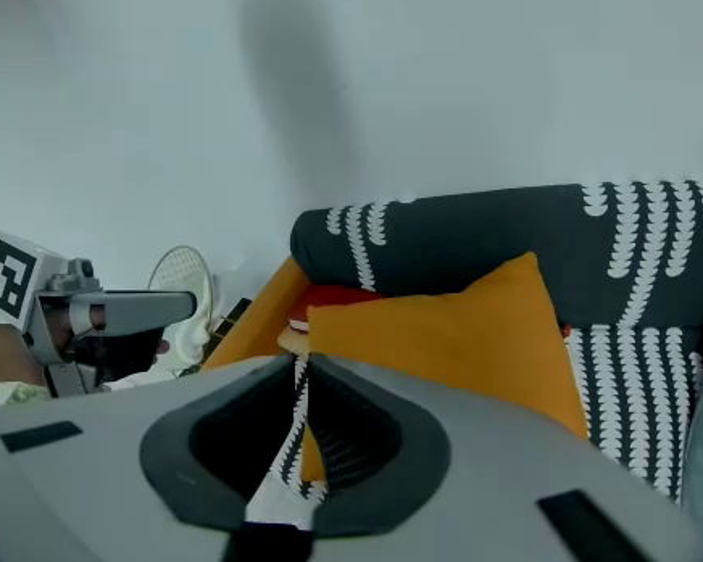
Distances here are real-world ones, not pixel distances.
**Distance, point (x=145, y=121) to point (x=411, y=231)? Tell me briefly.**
About 111.0 centimeters apart.

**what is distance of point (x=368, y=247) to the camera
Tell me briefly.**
65.6 centimeters.

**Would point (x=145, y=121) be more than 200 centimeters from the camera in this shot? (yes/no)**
No

